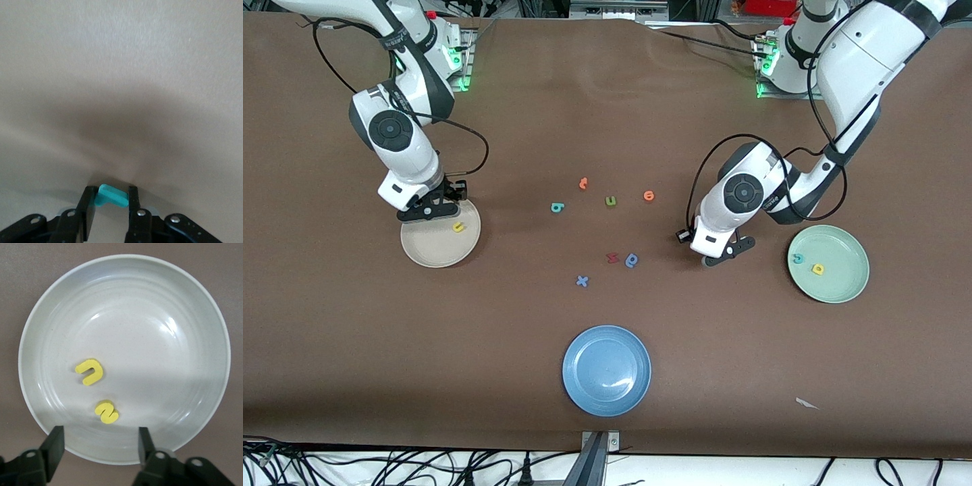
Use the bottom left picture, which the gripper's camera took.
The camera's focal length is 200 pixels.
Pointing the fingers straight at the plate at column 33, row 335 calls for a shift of 0.062 m left and 0.085 m up.
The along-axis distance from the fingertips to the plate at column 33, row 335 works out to 0.020 m.
